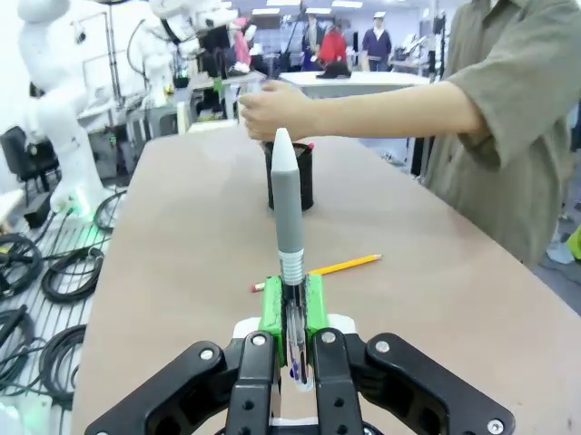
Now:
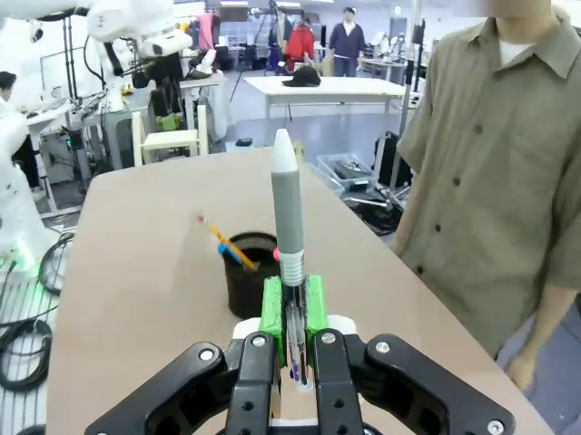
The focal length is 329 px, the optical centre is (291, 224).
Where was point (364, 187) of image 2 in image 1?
hidden
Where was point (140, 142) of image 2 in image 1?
[184, 130]
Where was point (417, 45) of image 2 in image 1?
[438, 36]
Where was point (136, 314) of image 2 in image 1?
[189, 213]
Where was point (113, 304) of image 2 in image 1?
[168, 209]
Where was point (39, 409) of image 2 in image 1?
[84, 314]
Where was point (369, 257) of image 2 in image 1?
[388, 179]
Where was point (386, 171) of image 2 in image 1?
[417, 162]
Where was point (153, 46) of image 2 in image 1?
[206, 20]
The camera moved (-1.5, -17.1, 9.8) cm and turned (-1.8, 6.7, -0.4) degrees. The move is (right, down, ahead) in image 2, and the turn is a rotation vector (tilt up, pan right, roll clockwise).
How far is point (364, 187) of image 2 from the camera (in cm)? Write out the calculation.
In image 1: hidden, so can't triangulate
Depth by eye ≈ 248.4 cm
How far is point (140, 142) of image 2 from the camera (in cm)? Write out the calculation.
In image 1: (184, 130)
Lens distortion: too large to triangulate
Depth by eye ≈ 163.5 cm
